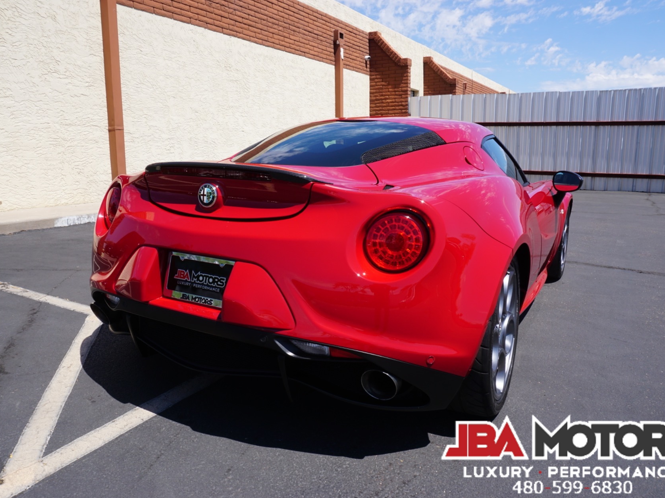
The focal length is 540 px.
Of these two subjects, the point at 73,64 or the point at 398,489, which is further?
the point at 73,64

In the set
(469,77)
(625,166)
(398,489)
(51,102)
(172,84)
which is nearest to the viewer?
(398,489)

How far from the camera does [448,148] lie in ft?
9.36

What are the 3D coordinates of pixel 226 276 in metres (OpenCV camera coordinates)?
(-0.41, 0.11, 2.12)

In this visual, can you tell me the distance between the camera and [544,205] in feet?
12.3

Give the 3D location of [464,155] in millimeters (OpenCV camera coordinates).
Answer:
(704, -498, 2877)

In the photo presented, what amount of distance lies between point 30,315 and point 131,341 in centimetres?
96

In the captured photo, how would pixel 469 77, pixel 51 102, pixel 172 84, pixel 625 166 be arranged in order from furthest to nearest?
1. pixel 469 77
2. pixel 625 166
3. pixel 172 84
4. pixel 51 102

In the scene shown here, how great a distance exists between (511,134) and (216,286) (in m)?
15.2

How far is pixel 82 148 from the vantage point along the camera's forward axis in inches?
367

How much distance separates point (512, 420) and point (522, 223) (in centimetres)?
93

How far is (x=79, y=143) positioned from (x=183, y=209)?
803cm

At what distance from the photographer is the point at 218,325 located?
208 centimetres

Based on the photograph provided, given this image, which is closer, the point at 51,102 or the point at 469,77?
the point at 51,102

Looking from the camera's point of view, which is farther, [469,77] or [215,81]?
[469,77]

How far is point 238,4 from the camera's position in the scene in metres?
12.1

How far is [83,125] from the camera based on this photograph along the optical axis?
9.27 metres

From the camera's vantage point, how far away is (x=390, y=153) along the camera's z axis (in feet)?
8.78

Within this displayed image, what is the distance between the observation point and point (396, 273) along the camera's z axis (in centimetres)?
193

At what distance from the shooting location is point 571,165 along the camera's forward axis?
15076 mm

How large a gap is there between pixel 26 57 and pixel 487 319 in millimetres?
8872

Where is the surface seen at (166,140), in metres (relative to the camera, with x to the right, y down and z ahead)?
(-3.33, -2.18, 10.89)

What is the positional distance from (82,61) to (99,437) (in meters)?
8.54
